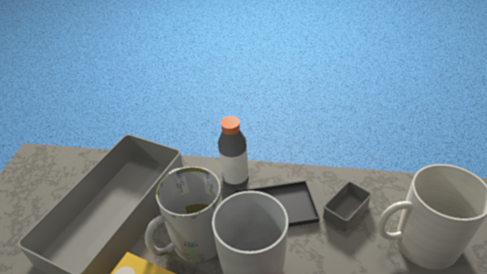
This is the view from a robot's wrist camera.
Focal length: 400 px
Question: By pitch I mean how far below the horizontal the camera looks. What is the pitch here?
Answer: 42°

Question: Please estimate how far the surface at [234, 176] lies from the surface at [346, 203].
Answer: 19.2 cm

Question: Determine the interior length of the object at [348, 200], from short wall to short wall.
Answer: 7.1 cm

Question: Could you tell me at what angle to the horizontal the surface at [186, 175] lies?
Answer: 89°

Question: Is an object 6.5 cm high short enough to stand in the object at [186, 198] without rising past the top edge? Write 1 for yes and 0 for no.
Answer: 1

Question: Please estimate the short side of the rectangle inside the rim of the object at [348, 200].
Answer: 4.1 cm

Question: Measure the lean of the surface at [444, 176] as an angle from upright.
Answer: 0°

